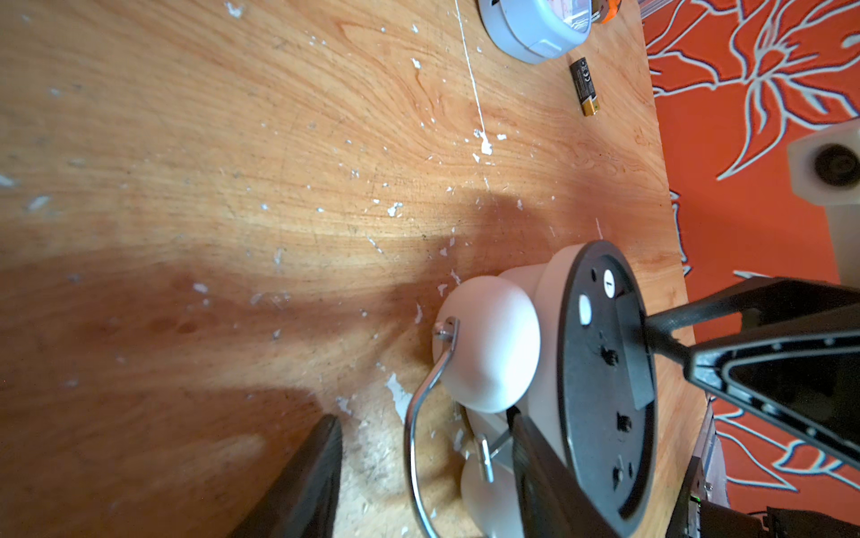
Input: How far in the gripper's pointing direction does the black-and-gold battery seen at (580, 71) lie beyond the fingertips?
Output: Around 270mm forward.
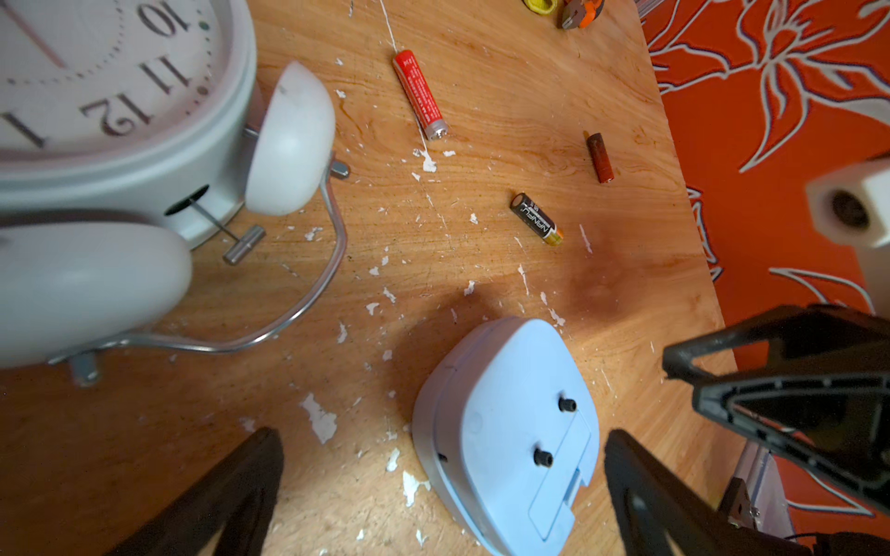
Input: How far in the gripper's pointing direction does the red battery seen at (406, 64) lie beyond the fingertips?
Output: Around 150mm forward.
